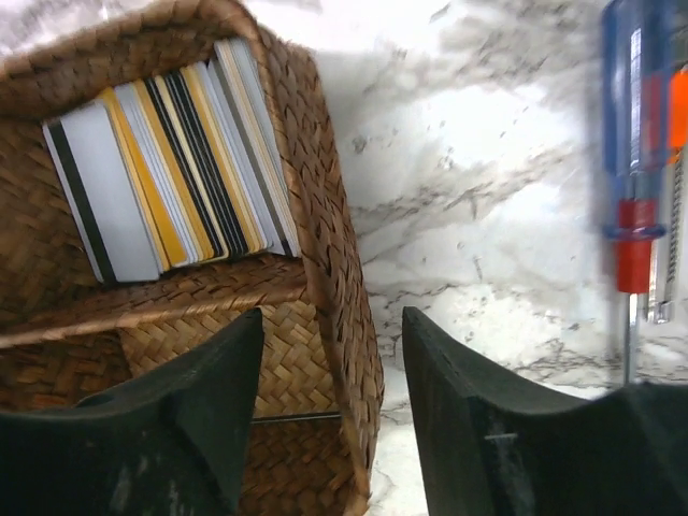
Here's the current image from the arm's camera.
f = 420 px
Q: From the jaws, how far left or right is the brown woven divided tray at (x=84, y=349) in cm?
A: left 13.1
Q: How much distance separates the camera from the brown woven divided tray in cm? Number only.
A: 21.8
